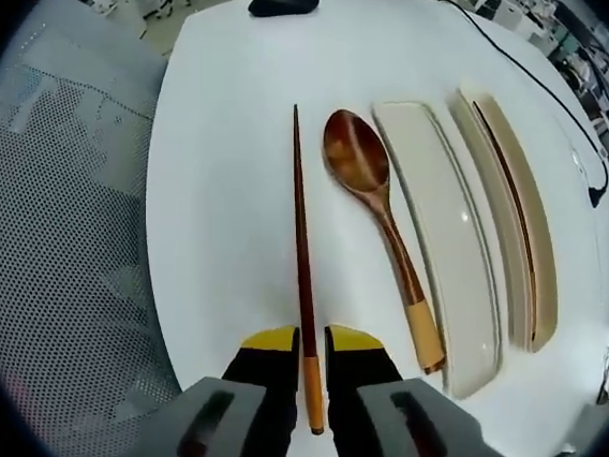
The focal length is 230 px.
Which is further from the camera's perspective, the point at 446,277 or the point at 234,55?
the point at 234,55

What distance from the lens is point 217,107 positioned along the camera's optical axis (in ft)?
0.549

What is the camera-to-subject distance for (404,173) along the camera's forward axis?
0.145 metres

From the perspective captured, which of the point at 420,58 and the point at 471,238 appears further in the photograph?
the point at 420,58

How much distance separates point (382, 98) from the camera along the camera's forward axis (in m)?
0.164

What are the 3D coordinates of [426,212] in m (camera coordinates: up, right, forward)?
(0.010, 0.082, 0.138)

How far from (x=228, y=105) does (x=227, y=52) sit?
10.1 centimetres

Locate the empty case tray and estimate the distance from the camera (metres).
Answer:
(441, 233), 0.134 metres

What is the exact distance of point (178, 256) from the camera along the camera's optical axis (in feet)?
0.454

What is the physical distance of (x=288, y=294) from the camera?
0.131 meters

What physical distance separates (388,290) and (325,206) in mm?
66

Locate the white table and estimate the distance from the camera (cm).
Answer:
[221,136], 15.9 cm

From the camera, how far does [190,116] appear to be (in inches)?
6.58

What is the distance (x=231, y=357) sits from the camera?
0.402 ft

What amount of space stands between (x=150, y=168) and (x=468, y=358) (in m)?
0.293

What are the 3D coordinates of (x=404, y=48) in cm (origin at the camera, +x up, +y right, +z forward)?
(21.2, 11.8, 18.5)

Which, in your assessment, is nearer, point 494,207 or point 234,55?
point 494,207

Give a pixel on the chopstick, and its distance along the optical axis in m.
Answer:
(301, 254), 0.134 m

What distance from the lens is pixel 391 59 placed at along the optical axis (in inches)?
7.03

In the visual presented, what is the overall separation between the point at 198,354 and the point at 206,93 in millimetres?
219
